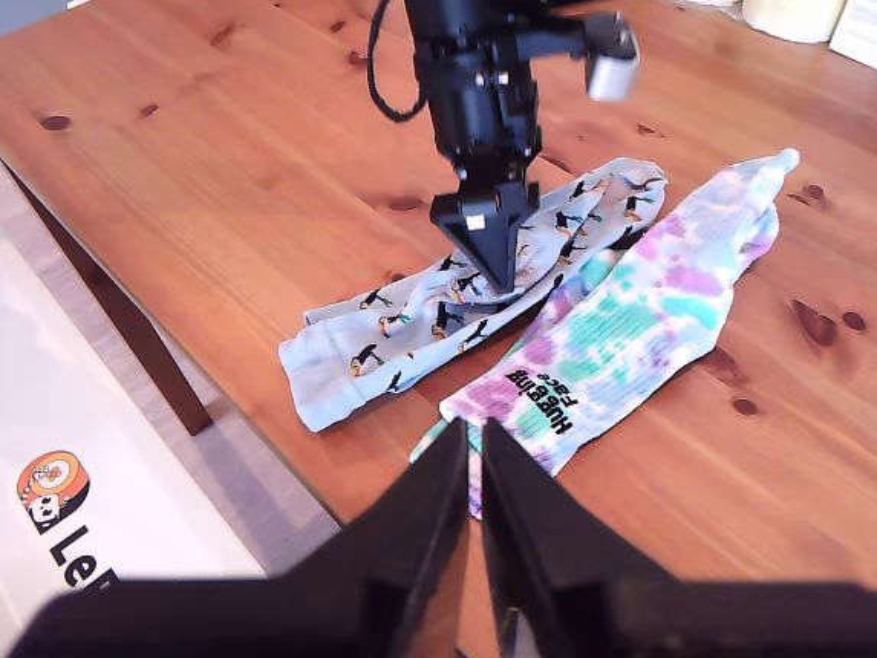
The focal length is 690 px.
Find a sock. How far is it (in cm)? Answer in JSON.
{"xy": [363, 348], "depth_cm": 44.7}
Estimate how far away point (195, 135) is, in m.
0.627
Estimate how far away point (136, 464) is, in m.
0.398
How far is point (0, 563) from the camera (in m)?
0.359
